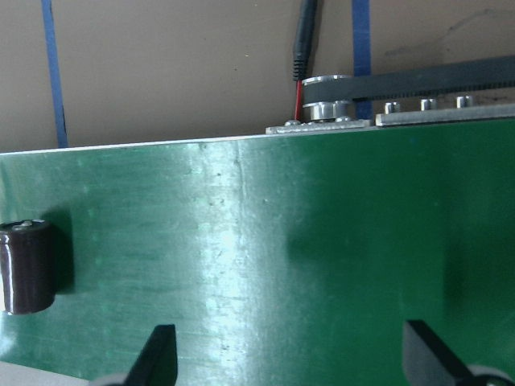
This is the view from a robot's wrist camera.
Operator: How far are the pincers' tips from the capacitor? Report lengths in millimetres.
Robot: 167 mm
